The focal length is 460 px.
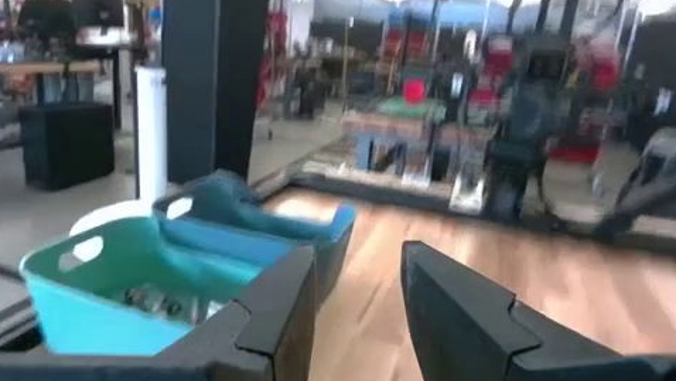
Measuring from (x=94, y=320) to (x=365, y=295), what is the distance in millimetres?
277

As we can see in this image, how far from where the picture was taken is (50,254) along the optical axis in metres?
0.355

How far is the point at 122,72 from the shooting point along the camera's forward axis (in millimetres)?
4221

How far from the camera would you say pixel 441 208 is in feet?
2.483

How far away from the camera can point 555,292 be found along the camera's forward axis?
54.0 centimetres

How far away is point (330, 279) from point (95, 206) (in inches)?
117.73

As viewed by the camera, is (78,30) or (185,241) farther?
(78,30)

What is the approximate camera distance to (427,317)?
0.088m

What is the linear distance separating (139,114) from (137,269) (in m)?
2.163

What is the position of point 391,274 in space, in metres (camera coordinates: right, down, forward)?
(0.063, 0.099, 0.551)

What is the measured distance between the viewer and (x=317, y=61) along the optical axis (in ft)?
17.321

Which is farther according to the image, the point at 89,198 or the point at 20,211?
the point at 89,198

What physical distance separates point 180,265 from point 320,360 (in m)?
0.161

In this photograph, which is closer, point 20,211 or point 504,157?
point 504,157

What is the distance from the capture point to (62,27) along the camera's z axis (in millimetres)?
3670

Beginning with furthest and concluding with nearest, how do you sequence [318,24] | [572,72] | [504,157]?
[318,24], [504,157], [572,72]

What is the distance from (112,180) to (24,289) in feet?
5.215

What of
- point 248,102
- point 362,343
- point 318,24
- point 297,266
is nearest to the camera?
point 297,266

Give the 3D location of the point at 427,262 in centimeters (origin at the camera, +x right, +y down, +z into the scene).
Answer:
(1.8, 1.4, 9.3)

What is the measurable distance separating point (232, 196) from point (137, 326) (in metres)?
0.291

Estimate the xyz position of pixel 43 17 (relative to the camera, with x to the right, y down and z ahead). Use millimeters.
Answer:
(-2363, -1382, 3537)

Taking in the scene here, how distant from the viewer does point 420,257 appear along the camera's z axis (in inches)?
3.77

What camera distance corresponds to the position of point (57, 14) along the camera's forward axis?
3.630 meters
